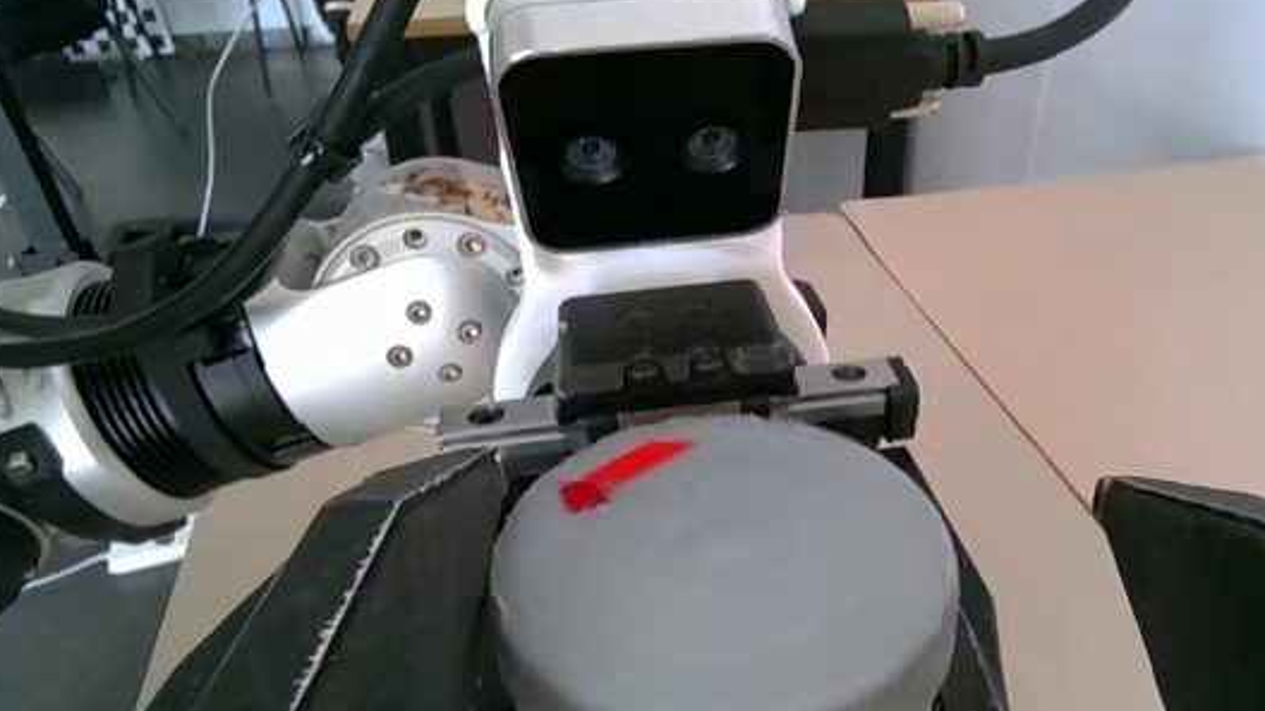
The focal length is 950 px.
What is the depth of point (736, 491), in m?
0.103
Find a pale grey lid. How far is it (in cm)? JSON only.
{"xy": [727, 573], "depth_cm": 9.2}
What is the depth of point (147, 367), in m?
0.208
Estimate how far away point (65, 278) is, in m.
0.215
